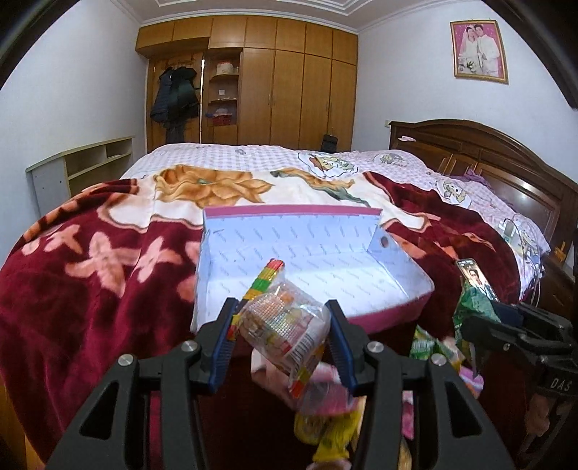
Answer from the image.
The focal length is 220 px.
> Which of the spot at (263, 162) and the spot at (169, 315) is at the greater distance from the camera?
That's the spot at (263, 162).
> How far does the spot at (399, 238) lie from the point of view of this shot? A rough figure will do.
15 in.
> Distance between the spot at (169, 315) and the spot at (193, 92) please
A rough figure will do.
Straight line: 128 in.
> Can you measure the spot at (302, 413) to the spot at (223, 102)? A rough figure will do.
Somewhere around 132 in.
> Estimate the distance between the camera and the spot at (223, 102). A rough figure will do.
101 in from the camera.
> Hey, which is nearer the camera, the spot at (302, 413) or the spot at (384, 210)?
The spot at (302, 413) sits closer.
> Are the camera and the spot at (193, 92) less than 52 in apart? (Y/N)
N
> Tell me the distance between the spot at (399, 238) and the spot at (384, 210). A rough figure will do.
9 in or so.
